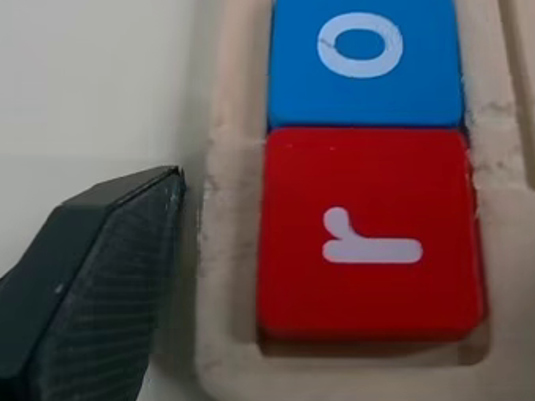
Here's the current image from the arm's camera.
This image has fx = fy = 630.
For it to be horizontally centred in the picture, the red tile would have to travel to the left.
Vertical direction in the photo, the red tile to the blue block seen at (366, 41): up.
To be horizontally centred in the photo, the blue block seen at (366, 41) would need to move left.
